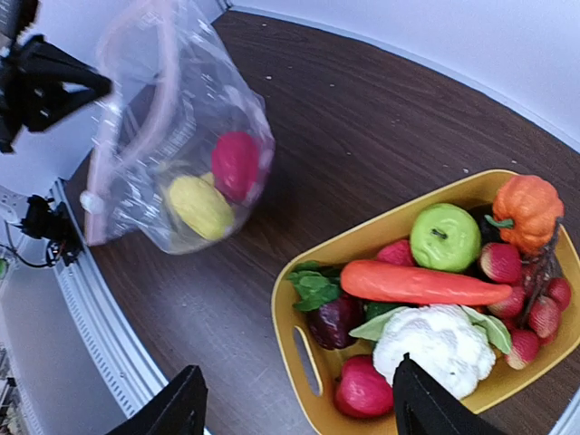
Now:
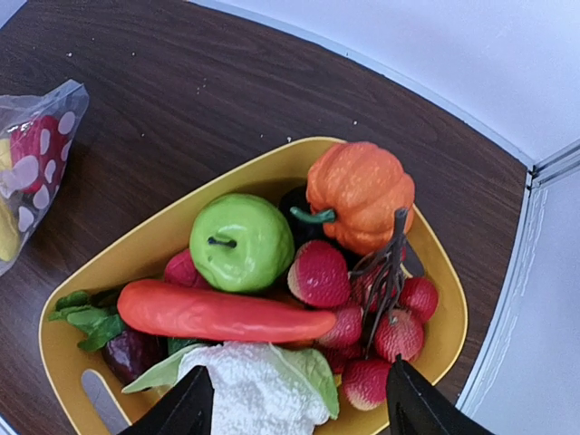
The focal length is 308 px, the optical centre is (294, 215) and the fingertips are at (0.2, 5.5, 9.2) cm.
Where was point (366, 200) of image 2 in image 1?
[536, 212]
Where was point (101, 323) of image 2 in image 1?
[319, 291]
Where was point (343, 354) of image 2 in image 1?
[505, 322]
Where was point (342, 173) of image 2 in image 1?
[521, 194]
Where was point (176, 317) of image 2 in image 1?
[397, 284]
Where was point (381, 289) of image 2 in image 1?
[537, 279]
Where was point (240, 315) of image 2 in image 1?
[449, 284]
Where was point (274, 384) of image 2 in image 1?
[466, 333]
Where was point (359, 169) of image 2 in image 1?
[532, 192]
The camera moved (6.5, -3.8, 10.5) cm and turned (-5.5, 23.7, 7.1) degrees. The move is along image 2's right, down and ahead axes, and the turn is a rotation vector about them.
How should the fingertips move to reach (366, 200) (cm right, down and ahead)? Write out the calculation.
Match in image 1: (536, 212)
Lens distortion: too large to triangulate
Estimated depth: about 17.6 cm
Right of the camera = (x - centre x) * depth / focal length = (366 - 294) * 17.6 / 308 = 4.1 cm
Down from the camera = (y - centre y) * depth / focal length = (200 - 215) * 17.6 / 308 = -0.9 cm
From the fingertips = (right, down, depth) - fingertips = (4.1, -0.9, 17.6) - (0.2, 5.5, 9.2) = (3.9, -6.4, 8.4) cm
Between the fingers? no
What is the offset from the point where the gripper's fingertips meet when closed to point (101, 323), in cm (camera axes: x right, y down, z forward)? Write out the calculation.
Match in image 1: (319, 291)
Lens distortion: too large to triangulate
Estimated depth: about 21.7 cm
Right of the camera: about -16.5 cm
Down from the camera: about 9.3 cm
From the fingertips = (right, down, depth) - fingertips = (-16.5, 9.3, 21.7) - (0.2, 5.5, 9.2) = (-16.7, 3.8, 12.5) cm
Between the fingers? no
